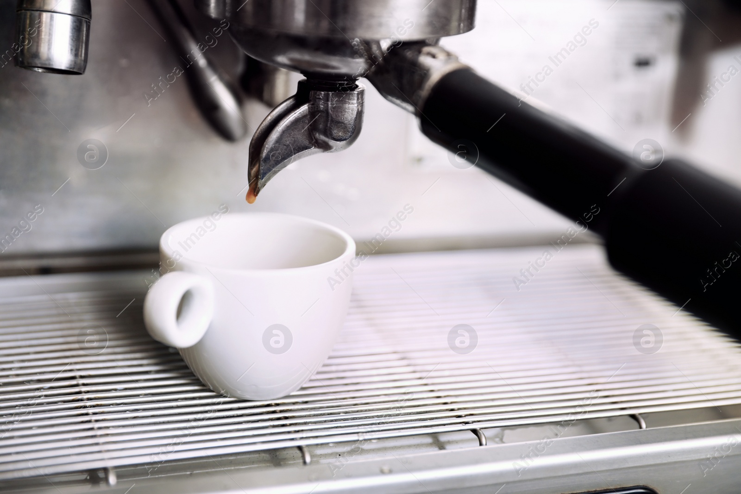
the cup rim max extent (centimeters): 6.6
camera depth of the espresso cup handle at column 187, row 305 (centimeters): 33.2
the white ceramic cup distance from viewpoint (centimeters): 33.0
the espresso cup handle at column 187, row 305 - width (centimeters): 2.2
est. distance the cup rim at column 257, row 270 to the espresso cup handle at column 187, row 305 (centimeters): 2.6
gripper opening for the white ceramic cup (centimeters): 6.9
